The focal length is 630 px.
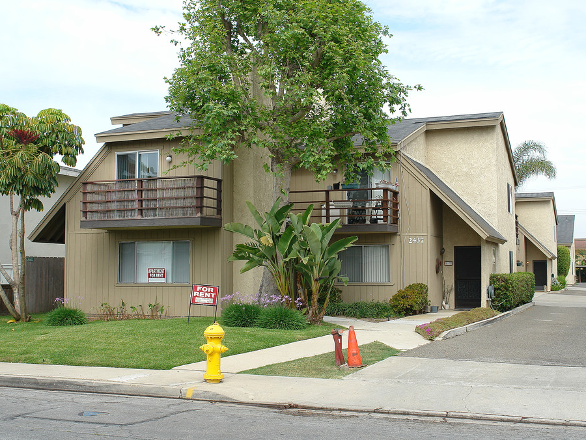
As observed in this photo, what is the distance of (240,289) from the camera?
19.7 metres

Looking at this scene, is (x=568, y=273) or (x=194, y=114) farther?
(x=568, y=273)

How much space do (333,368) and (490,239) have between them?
12776 mm

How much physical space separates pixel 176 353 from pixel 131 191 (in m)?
8.70

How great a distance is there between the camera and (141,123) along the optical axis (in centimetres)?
2158

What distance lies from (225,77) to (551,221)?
99.3 ft

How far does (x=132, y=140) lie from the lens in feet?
66.4

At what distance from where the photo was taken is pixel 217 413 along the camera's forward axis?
7809 millimetres

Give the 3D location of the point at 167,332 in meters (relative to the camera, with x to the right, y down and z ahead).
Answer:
(-2.90, 2.59, 14.46)

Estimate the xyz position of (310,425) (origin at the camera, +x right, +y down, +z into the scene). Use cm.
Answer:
(20, 233, 712)

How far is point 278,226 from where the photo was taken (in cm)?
1614

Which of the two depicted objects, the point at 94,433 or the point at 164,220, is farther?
the point at 164,220

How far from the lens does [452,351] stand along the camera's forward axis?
40.5ft

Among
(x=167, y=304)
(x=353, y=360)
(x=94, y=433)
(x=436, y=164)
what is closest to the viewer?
(x=94, y=433)

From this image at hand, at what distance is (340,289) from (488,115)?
8.83 meters

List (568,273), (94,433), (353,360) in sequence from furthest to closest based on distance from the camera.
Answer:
1. (568,273)
2. (353,360)
3. (94,433)

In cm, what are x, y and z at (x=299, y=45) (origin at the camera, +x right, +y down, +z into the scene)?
(18, -472, 1691)

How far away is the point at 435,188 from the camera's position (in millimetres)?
20631

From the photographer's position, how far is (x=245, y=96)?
1728 centimetres

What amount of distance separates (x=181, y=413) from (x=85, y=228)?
14.2m

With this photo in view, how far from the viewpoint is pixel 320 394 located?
339 inches

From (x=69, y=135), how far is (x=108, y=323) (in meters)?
6.22

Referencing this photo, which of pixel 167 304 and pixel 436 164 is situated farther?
pixel 436 164
